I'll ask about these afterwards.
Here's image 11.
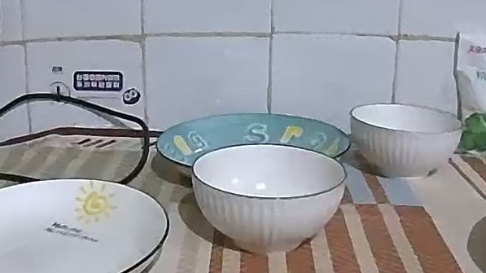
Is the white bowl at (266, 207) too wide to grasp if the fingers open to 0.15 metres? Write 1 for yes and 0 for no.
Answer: 0
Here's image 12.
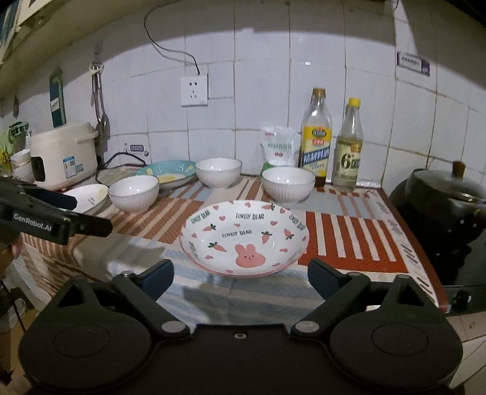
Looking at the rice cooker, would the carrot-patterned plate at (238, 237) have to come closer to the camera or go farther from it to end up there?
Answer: Farther
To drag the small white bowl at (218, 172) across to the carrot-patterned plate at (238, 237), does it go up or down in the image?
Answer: Down
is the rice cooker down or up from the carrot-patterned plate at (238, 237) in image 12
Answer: Up
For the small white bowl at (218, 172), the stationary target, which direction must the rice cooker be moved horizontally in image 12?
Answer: Right
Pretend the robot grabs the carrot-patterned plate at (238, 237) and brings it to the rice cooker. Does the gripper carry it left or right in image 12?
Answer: Left
